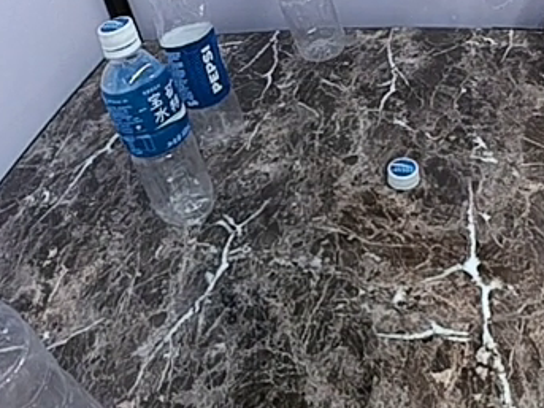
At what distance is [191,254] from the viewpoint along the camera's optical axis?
0.507 m

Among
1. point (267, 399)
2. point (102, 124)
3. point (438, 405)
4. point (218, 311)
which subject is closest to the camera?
point (438, 405)

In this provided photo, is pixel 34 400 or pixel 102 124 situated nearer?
pixel 34 400

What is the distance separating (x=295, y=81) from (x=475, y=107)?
23.0cm

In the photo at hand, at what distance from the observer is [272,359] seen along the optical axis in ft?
1.343

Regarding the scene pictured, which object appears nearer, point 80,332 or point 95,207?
point 80,332

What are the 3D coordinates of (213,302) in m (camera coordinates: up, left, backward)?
(-0.084, 0.051, -0.461)

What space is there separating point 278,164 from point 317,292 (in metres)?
0.174

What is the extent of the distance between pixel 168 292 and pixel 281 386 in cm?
14.5

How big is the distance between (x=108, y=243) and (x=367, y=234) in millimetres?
261

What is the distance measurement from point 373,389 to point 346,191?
0.209 metres

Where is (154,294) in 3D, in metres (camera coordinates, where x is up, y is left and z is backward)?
(-0.082, 0.107, -0.482)

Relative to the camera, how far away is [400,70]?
0.651 m

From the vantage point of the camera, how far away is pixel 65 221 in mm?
584

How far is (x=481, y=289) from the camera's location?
40.9 cm

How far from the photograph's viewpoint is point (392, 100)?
24.00 inches

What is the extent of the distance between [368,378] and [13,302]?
0.364 meters

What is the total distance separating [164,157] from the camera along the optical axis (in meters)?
0.470

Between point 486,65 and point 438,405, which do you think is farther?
point 486,65

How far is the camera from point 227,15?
2.920ft

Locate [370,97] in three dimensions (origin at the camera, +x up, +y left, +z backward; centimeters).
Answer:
(12.5, -11.5, -62.2)

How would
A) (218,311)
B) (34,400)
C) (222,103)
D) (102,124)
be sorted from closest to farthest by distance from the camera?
(34,400) < (218,311) < (222,103) < (102,124)

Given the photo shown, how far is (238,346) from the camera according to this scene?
0.423 meters
